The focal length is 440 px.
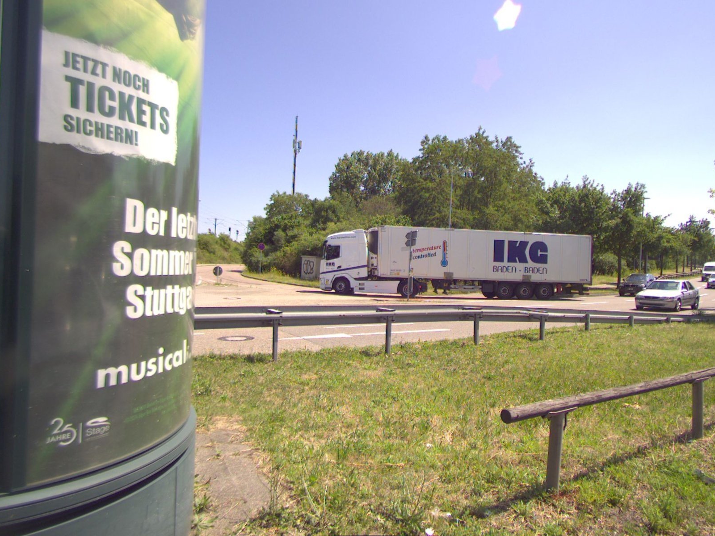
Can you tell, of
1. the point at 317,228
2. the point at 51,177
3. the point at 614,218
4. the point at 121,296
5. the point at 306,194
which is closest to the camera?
the point at 51,177

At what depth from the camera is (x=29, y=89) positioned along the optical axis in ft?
4.79

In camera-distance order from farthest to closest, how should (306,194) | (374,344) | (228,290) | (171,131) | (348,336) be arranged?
(306,194) > (228,290) > (348,336) > (374,344) > (171,131)

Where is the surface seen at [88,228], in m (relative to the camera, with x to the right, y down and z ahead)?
(-0.97, -0.14, 1.63)

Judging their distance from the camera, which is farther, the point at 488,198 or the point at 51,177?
the point at 488,198

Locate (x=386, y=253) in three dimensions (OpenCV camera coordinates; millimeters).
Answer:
(1681, -800, 25381)

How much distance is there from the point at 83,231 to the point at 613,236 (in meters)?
43.1

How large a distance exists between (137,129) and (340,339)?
774cm

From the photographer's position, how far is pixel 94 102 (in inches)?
64.8

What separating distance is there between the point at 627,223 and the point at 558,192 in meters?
10.8

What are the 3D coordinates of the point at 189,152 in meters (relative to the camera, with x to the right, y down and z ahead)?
(-0.82, -0.54, 2.20)

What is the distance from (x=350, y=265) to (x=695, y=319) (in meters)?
17.0

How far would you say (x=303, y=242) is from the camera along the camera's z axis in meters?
41.1

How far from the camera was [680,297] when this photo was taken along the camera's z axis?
1986cm

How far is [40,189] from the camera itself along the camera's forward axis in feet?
4.87

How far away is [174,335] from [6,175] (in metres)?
8.68

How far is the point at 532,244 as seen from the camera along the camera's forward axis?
87.3 feet

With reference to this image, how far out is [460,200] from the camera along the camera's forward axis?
45014 mm

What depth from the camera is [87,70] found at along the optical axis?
1.62 meters

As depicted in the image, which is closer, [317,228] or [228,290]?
[228,290]

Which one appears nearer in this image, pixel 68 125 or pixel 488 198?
pixel 68 125

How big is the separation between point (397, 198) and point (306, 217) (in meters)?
11.7

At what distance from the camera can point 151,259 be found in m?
1.92
